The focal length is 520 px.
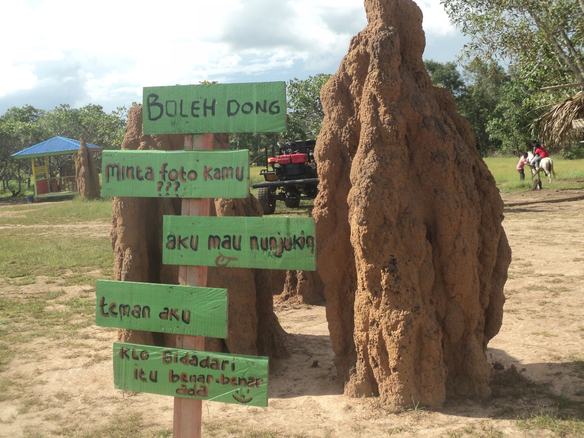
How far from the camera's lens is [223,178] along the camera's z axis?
288cm

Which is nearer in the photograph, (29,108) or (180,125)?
(180,125)

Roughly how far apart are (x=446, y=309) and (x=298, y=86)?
30.6 meters

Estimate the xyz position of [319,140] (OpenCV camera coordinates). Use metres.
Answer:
(0.25, -0.74, 4.90)

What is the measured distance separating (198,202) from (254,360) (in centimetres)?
94

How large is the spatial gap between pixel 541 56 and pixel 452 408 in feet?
53.9

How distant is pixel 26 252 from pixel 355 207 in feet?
31.4

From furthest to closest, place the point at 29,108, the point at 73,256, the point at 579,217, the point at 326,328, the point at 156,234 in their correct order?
the point at 29,108 > the point at 579,217 > the point at 73,256 > the point at 326,328 > the point at 156,234

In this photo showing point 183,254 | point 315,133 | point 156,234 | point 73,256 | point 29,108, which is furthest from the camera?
point 29,108

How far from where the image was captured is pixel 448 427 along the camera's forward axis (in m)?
3.88

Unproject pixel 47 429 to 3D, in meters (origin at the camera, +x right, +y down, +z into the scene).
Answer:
(-2.00, 1.72, 4.16)

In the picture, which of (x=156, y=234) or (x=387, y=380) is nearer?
(x=387, y=380)

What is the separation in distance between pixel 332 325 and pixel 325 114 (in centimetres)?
202

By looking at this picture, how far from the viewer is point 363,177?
426cm

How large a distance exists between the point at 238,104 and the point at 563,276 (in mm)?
6956

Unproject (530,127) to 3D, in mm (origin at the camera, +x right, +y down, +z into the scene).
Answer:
(10200, -3908, 22465)

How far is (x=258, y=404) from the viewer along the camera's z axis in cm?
278

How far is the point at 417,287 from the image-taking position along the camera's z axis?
13.7ft

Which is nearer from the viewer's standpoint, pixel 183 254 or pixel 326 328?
pixel 183 254

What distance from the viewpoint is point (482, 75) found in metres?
20.3

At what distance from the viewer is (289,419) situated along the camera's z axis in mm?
4255

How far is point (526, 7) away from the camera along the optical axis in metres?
15.3

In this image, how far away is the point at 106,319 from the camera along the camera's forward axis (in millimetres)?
3023
